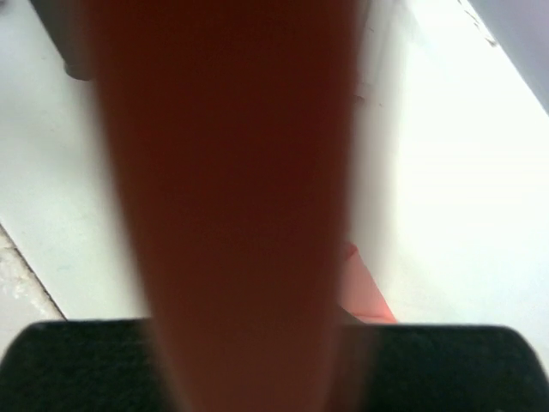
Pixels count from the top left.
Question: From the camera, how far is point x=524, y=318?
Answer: Somewhere near 46.9 centimeters.

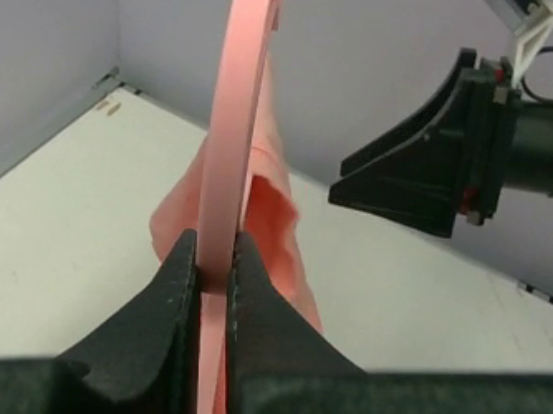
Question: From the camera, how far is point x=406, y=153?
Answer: Somewhere near 39.3 centimeters.

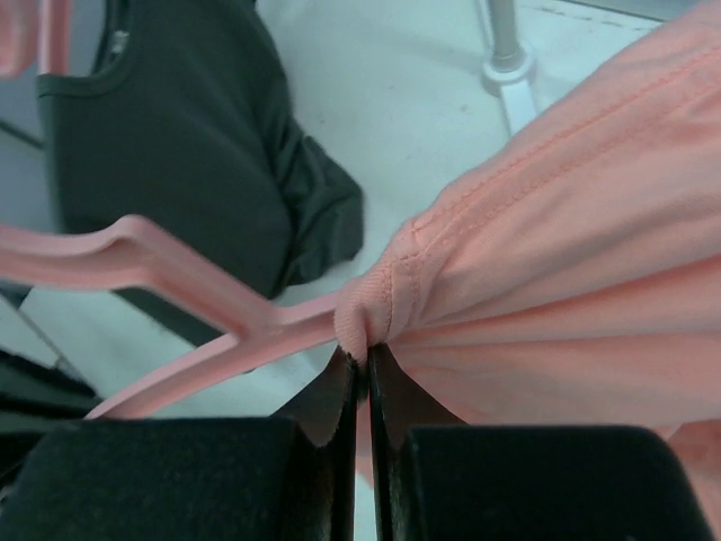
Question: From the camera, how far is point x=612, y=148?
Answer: Somewhere near 12.9 centimeters.

